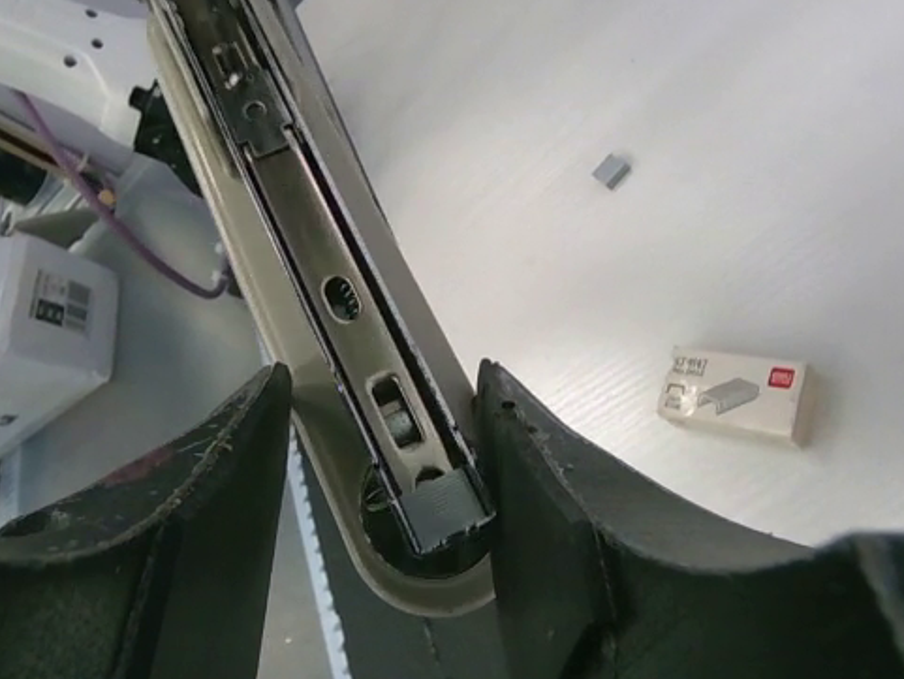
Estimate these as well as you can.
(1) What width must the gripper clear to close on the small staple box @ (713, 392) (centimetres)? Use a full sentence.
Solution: Edge to edge, the small staple box @ (713, 392) spans 3.1 cm.
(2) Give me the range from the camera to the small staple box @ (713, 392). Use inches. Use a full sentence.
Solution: The camera sees the small staple box @ (713, 392) at a depth of 11.5 in.
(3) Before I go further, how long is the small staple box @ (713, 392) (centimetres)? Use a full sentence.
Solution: The estimate for the length of the small staple box @ (713, 392) is 5.2 cm.
